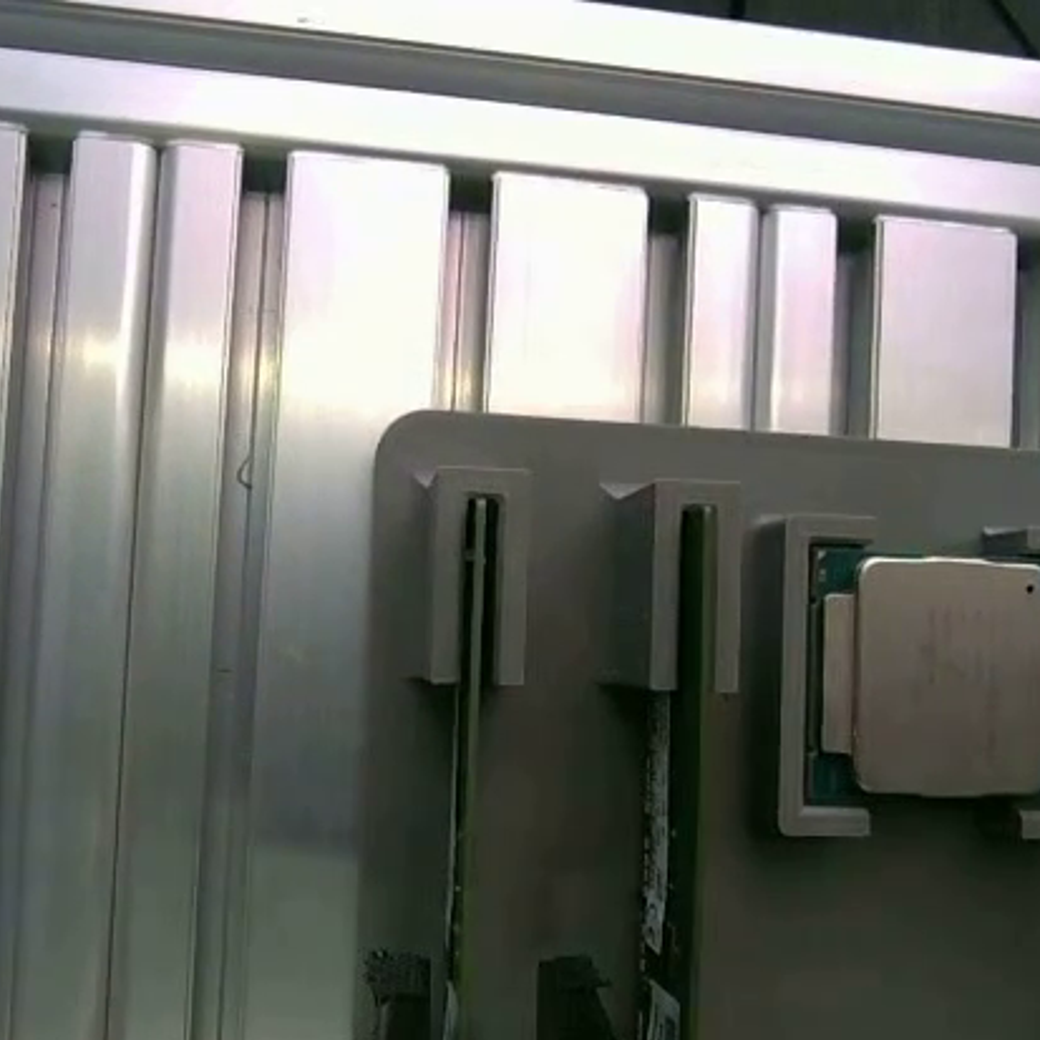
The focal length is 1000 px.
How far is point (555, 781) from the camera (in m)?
0.182
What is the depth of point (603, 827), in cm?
18.3
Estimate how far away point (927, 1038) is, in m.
0.190
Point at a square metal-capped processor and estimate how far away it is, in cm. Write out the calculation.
Location: (955, 630)
Edges: (949, 797), (955, 561)
Span in pixels = √((955 − 949)² + (797 − 561)²) = 236 px
Actual span ≈ 4.3 cm
Distance = focal length × actual span / span in pixels = 1000 × 4.3 / 236 = 18.2 cm
